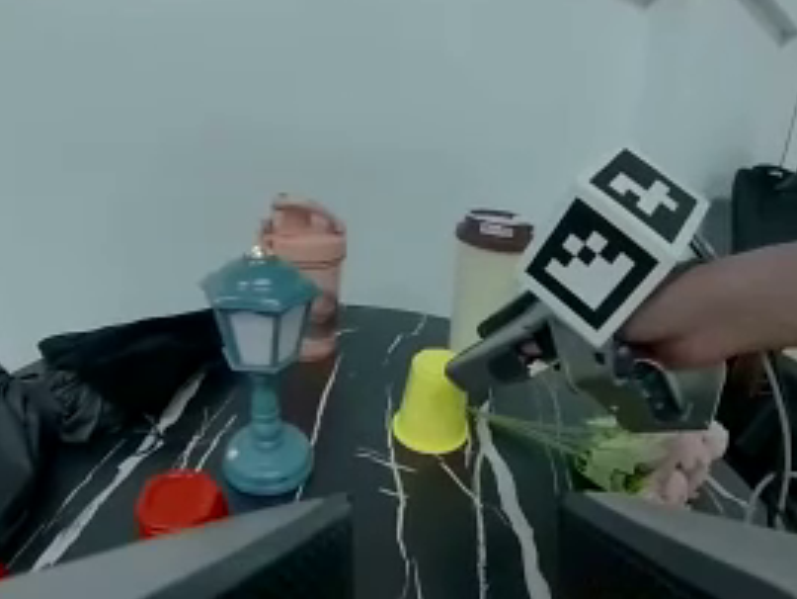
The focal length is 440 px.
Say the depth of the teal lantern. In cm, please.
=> Somewhere near 26.8 cm.
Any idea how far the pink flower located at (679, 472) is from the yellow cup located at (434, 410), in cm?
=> ~21.4 cm
